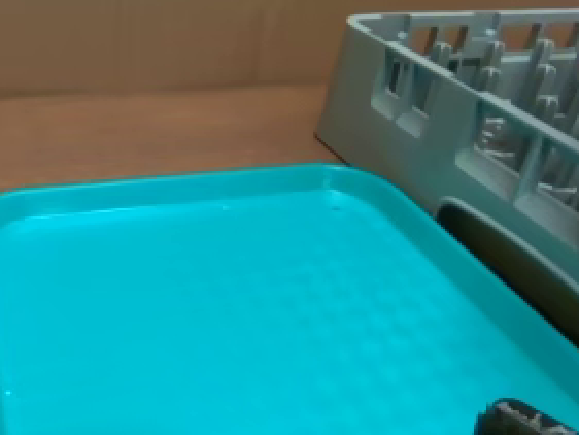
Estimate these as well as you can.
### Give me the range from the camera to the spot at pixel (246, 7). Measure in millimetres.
About 622 mm.

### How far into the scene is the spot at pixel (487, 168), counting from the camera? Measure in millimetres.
The camera is 450 mm from the spot at pixel (487, 168).

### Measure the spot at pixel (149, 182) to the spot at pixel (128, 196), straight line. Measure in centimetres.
My estimate is 2 cm.

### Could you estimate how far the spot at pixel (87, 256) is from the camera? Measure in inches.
Maybe 15 in.

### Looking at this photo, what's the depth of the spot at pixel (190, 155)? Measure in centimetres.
I'd estimate 53 cm.

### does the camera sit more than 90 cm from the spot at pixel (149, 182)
no

